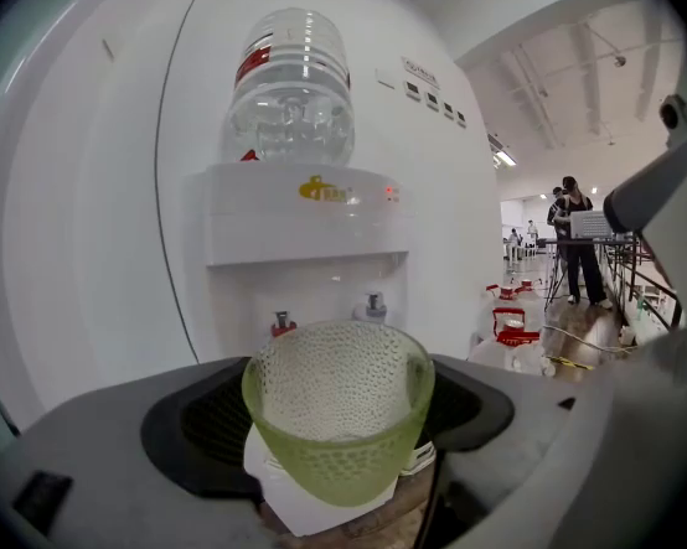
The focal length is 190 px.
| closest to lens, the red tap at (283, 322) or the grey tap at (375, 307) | the red tap |
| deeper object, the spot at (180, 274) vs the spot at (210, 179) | the spot at (180, 274) |
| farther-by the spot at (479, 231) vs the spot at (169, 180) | 0.589 meters |
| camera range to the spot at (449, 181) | 0.753 meters |
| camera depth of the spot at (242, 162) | 0.159 meters |
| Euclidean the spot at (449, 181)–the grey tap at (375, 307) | 0.845 meters |
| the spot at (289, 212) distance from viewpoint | 0.185 meters |
